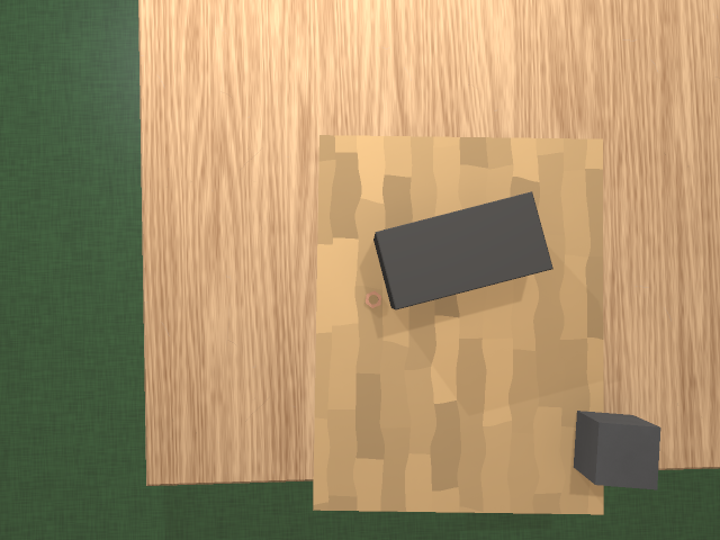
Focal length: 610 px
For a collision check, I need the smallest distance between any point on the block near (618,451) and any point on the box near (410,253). About 12.3 cm.
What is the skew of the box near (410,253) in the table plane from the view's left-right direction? About 15 degrees.
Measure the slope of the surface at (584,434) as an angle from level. About 90 degrees.
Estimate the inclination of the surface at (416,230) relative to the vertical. About 90 degrees.
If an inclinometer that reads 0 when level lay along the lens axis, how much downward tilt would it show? About 88 degrees.
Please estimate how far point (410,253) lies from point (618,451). About 22.1 cm.
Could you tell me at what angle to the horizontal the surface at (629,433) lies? About 0 degrees.
